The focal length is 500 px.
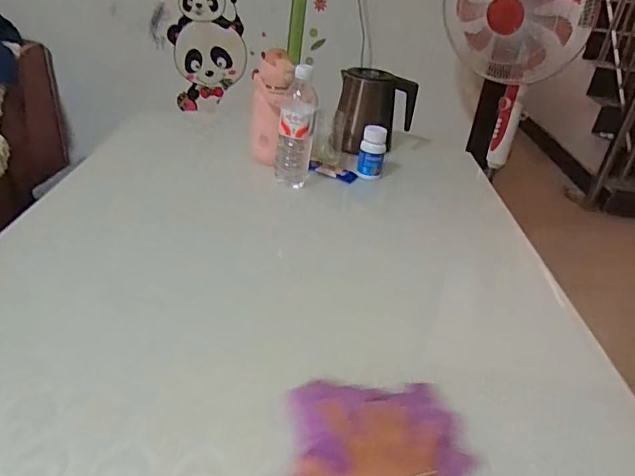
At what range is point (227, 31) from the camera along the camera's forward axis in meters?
1.770

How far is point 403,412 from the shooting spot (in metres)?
0.492

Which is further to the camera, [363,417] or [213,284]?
[213,284]

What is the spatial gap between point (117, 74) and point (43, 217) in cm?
122.0

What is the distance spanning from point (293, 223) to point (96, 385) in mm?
777

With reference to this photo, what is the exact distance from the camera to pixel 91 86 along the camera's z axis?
1861 millimetres

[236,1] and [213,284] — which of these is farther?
[236,1]

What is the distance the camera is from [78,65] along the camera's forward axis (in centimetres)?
182.5

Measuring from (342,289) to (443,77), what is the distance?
932mm

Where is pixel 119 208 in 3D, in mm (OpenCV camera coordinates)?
(-398, -59, 993)

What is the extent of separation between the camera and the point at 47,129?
1840 mm

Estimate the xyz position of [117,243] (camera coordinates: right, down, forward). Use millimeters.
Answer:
(-405, 12, 1006)

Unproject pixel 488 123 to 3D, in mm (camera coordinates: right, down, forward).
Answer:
(640, -428, 1853)

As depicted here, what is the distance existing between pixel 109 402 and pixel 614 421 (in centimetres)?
53.6

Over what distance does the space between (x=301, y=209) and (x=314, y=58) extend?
0.793 metres

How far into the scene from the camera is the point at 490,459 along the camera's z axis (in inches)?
18.67

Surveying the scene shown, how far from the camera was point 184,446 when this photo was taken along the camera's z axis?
1.495 feet

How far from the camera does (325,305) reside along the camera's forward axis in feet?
4.334

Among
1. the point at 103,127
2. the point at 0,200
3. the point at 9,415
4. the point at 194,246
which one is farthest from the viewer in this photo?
the point at 103,127

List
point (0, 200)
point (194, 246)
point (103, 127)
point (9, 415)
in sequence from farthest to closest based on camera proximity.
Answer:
point (103, 127), point (0, 200), point (194, 246), point (9, 415)

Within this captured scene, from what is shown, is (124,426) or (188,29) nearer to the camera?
(124,426)

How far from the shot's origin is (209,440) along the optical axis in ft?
1.531

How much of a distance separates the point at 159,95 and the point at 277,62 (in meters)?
1.094
